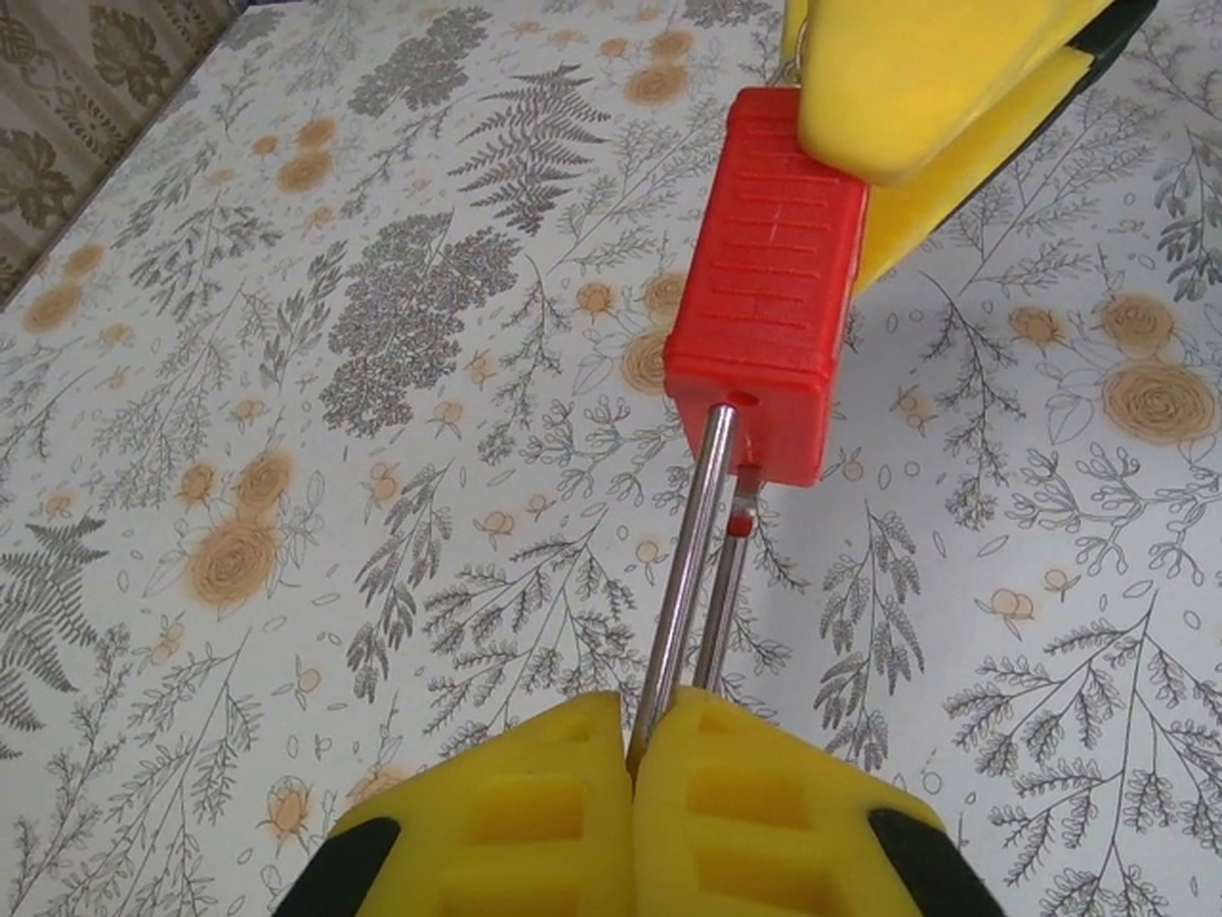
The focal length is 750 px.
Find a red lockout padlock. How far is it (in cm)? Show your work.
Pixel: (753, 344)
Endpoints: (691, 268), (849, 297)
Apparent span = √((849 − 691)² + (297 − 268)²) = 161 px
Real span ≈ 2.0 cm
Depth = focal length × real span / apparent span = 750 × 2.0 / 161 = 9.3 cm
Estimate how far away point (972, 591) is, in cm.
26.8
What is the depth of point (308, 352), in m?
0.404
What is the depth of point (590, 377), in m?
0.354
